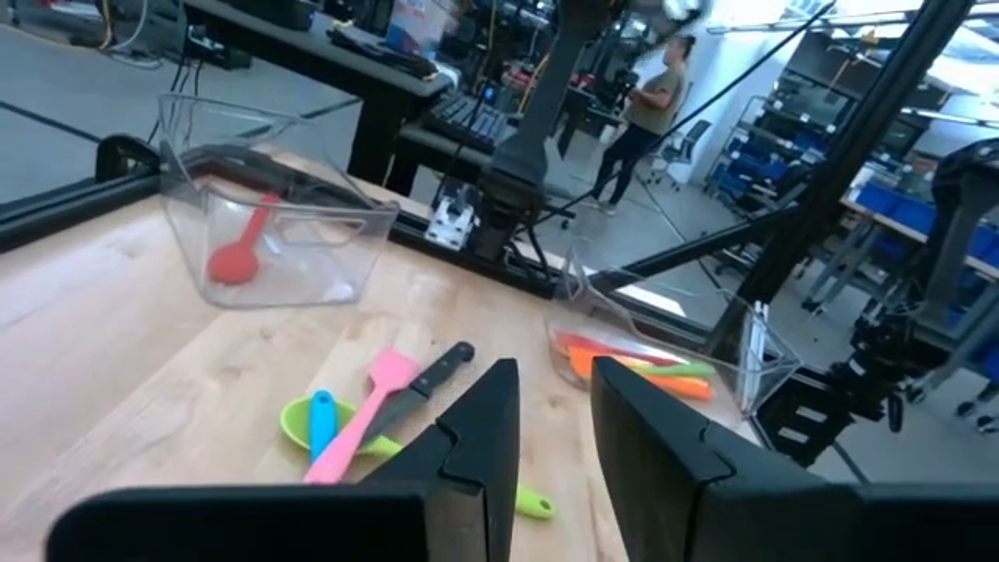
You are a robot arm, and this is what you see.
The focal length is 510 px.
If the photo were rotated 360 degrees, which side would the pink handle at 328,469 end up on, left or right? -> left
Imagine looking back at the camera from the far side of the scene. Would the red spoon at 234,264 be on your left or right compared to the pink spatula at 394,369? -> right
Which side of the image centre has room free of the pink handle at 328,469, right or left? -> right
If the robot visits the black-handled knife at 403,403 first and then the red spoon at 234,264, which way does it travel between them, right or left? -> left
